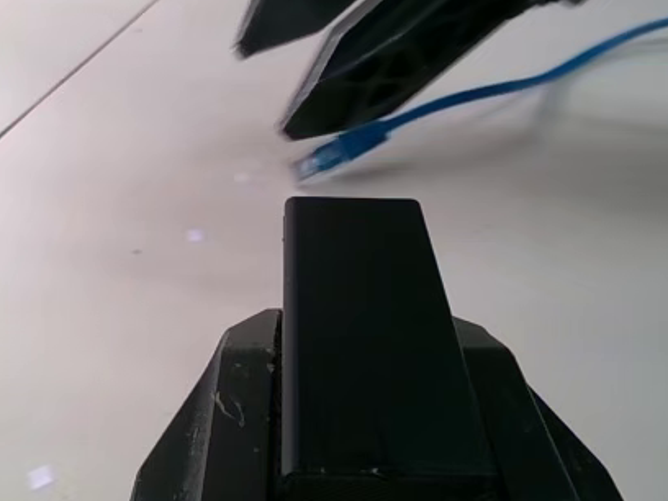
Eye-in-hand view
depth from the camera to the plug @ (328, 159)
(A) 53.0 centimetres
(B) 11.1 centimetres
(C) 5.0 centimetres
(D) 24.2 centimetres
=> D
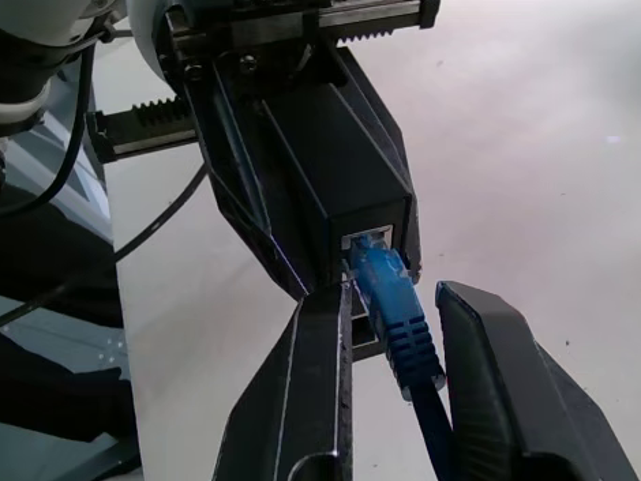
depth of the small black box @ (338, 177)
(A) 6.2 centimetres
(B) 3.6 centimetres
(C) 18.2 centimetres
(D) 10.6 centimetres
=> D
